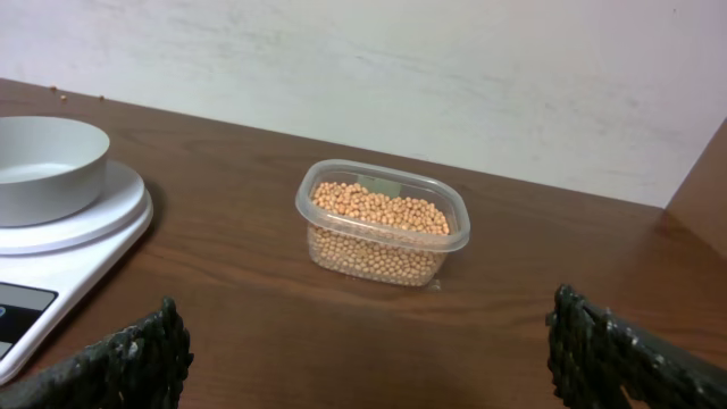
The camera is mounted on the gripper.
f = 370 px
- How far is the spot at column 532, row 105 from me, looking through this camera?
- 56.3 centimetres.
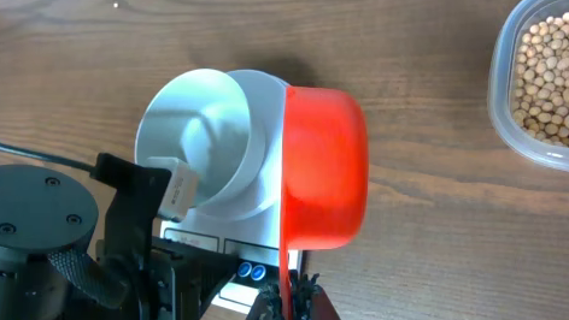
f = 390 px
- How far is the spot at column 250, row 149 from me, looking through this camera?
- 30.0 centimetres.
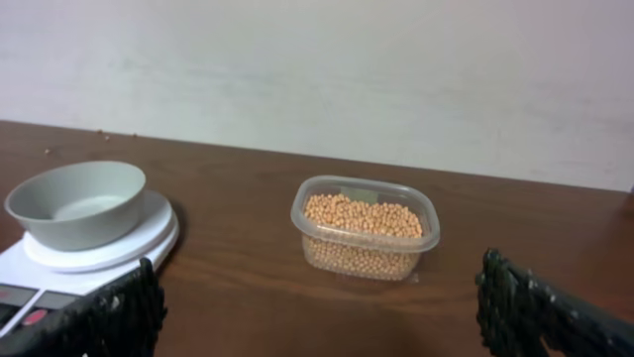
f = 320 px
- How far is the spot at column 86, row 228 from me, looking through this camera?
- 29.2 centimetres.
